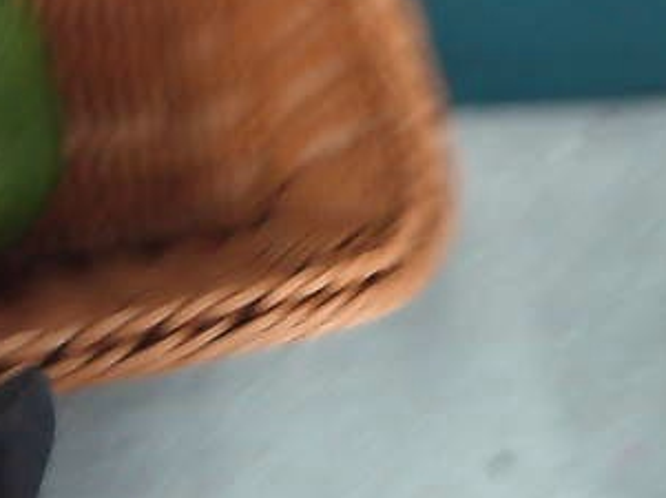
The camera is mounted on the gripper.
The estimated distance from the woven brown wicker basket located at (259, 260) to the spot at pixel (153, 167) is five centimetres.
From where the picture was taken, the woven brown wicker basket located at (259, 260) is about twenty-six centimetres away.
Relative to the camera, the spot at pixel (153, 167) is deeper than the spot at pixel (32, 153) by five centimetres.
